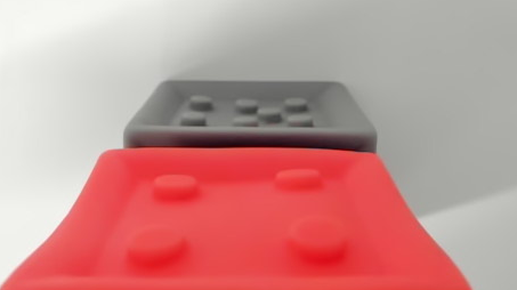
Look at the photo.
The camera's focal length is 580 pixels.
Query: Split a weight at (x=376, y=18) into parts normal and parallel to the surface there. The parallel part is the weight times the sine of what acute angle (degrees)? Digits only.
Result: 0
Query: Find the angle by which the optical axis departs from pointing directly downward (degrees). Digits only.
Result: 16
